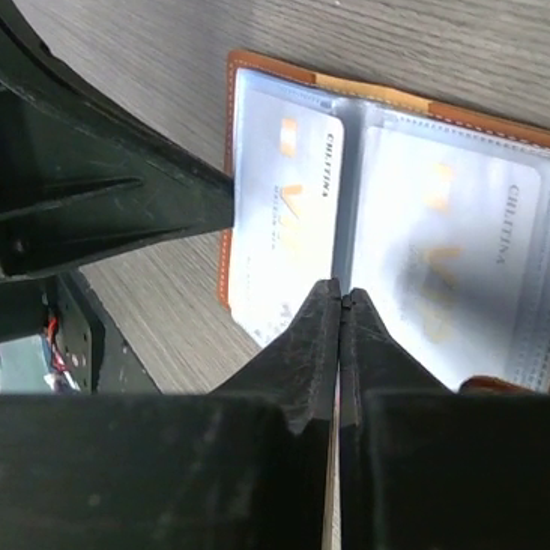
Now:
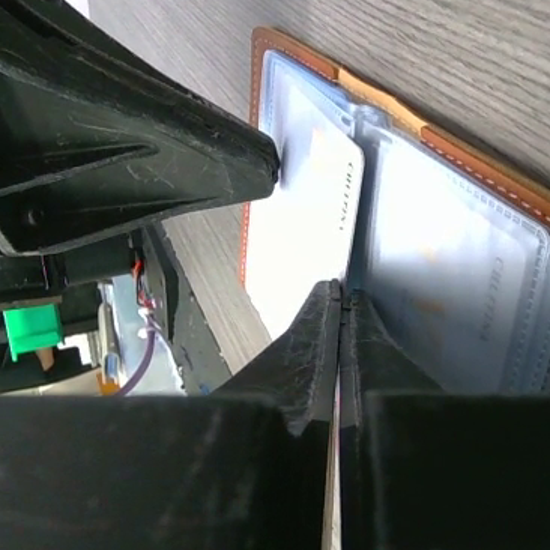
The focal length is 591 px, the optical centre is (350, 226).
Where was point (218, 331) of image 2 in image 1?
[162, 377]
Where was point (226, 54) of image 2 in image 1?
[190, 89]
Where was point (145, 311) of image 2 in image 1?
[52, 377]
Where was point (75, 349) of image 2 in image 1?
out of view
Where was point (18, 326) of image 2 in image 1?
out of view
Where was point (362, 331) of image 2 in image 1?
on the gripper
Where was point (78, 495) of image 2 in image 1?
on the gripper
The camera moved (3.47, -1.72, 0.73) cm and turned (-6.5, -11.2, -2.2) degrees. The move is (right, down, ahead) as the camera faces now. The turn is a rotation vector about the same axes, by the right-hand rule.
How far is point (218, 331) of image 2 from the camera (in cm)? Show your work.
In image 1: (162, 377)
Lens distortion: small
With the camera's turn undone = (162, 377) rotated by (6.5, 11.2, 2.2) degrees = (282, 298)
Shift in x = 282 - 218 = 64 px
Pixels from centre = 282 - 350 = -68 px
Depth = (focal length * move right - pixels from centre * move ahead) / shift = (591 * 3.47 - (-68) * 0.73) / 64 = (2050.77 - (-49.64)) / 64 = 2100.41 / 64 = 32.8 cm
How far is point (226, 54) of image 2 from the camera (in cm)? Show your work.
In image 1: (190, 89)
Lens distortion: small
With the camera's turn undone = (190, 89) rotated by (6.5, 11.2, 2.2) degrees = (313, 18)
Shift in x = 313 - 226 = 87 px
Pixels from centre = 313 - 350 = -37 px
Depth = (focal length * move right - pixels from centre * move ahead) / shift = (591 * 3.47 - (-37) * 0.73) / 87 = (2050.77 - (-27.01)) / 87 = 2077.78 / 87 = 23.9 cm
